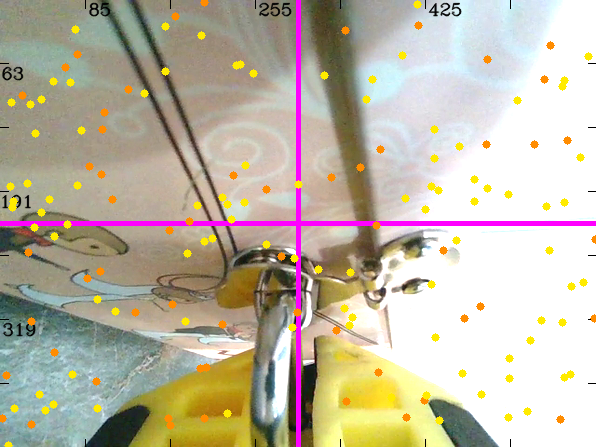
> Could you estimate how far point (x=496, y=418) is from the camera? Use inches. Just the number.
23.9
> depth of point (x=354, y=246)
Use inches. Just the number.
2.5
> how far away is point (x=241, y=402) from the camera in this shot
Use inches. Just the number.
2.7
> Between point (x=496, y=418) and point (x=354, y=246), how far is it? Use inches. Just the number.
28.0
